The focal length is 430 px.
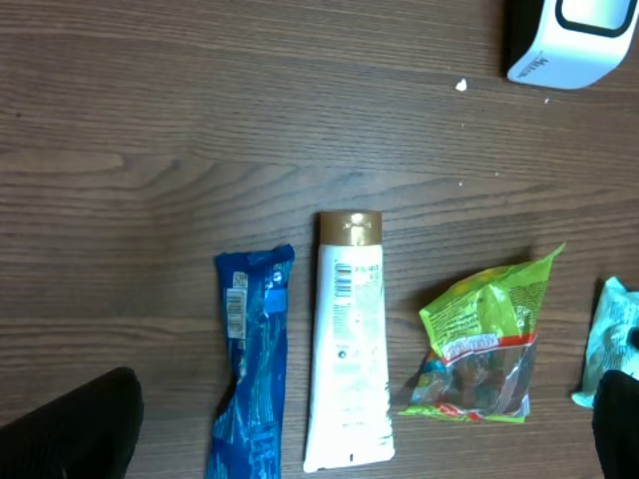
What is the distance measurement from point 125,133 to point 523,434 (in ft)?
1.425

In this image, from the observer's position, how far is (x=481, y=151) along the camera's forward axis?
38.4cm

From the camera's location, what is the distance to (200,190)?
35.2cm

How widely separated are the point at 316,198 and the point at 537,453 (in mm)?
319

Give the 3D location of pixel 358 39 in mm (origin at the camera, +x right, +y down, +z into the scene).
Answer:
(34, -172, 369)

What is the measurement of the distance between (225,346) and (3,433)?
28.7 centimetres

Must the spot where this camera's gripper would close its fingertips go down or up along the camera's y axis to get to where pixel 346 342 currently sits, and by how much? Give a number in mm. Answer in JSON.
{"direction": "down", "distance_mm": 45}

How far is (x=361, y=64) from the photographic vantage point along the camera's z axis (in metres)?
0.370

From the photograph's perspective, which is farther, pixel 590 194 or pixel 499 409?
pixel 590 194

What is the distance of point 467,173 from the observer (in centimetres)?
38.2

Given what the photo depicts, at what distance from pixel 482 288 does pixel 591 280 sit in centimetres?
15.3

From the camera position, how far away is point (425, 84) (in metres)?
0.377

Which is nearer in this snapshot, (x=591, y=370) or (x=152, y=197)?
(x=152, y=197)

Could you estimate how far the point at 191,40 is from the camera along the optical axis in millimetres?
351

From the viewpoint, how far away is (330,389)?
0.339m

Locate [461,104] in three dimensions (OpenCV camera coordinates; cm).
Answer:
(12.9, -12.3, 38.2)

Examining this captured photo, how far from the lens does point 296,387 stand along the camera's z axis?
1.185 feet

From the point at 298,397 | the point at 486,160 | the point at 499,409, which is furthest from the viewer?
the point at 486,160

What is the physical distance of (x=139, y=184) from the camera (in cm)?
34.6

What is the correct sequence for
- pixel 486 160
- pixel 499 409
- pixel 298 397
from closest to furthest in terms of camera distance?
pixel 499 409, pixel 298 397, pixel 486 160

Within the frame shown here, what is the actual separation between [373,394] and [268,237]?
0.153 metres

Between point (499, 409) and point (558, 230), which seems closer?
point (499, 409)

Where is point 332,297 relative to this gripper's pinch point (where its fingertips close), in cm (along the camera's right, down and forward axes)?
(0.2, 1.0, 23.5)

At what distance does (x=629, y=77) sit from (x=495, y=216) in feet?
0.685

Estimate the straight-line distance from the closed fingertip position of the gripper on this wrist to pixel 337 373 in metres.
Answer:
0.252

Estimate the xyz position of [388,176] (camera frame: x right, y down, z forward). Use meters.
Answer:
(0.060, -0.055, 0.373)

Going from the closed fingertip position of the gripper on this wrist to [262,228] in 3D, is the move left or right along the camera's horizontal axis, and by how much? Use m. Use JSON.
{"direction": "left", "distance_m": 0.054}
